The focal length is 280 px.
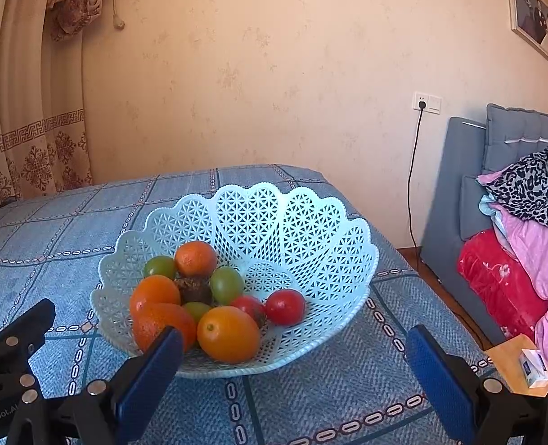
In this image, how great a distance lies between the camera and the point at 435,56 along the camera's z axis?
1023 millimetres

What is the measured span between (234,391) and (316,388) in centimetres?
5.2

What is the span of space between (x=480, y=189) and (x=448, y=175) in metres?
0.21

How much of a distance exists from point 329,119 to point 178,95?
0.64m

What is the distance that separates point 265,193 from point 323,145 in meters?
0.96

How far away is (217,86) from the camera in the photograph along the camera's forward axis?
1000mm

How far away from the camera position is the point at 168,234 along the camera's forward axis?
0.874ft

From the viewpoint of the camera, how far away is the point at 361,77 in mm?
1055

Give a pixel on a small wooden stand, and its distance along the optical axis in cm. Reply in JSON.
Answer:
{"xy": [516, 366], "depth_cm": 52.5}

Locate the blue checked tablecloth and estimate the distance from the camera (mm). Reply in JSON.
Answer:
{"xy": [331, 411], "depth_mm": 131}

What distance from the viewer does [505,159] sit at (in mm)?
1021

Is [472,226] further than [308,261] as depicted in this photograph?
Yes

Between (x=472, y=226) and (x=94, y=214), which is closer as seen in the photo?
(x=94, y=214)

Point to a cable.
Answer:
[409,186]

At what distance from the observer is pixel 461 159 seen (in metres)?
1.16

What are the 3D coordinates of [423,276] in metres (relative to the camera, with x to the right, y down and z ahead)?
(0.843, 0.292, 1.381)

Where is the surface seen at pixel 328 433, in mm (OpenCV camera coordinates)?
(29, 118, 120)

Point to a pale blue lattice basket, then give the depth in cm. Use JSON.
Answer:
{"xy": [322, 244], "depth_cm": 24.7}

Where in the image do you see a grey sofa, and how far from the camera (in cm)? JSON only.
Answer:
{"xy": [466, 182], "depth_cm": 110.7}

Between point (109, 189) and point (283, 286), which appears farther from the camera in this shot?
point (109, 189)

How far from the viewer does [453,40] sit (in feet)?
3.23

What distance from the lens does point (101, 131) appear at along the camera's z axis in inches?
38.47

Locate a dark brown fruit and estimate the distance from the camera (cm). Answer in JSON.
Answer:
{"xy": [194, 288], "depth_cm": 20.7}
